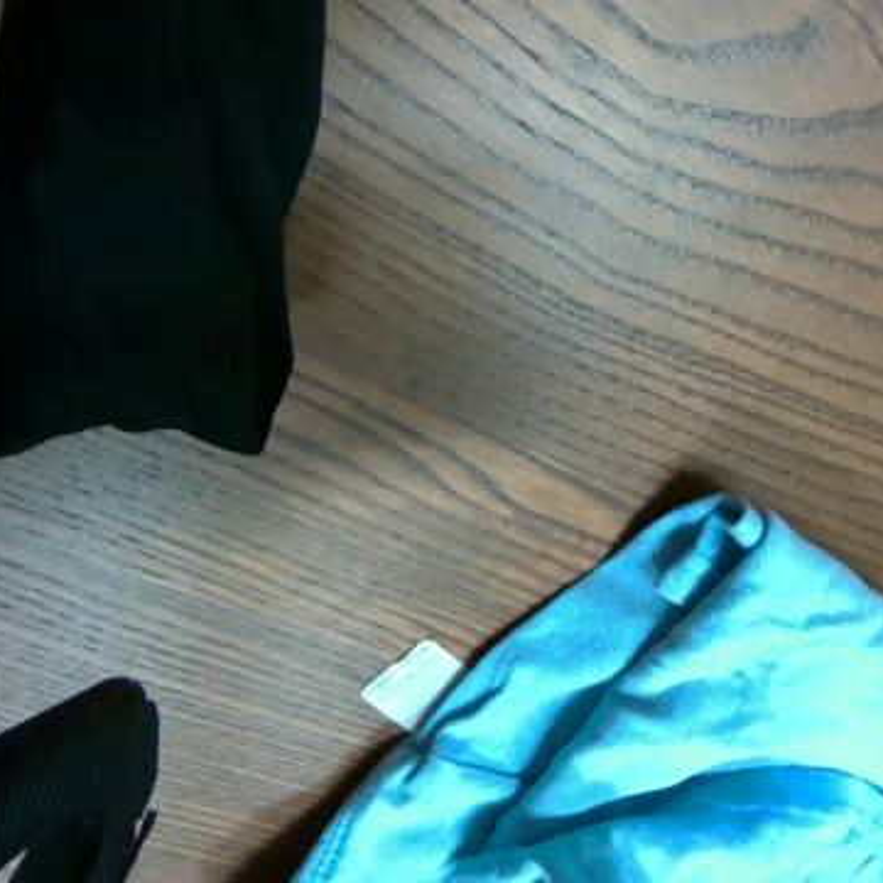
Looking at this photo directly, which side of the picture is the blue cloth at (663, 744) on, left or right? right
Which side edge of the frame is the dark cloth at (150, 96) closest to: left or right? left
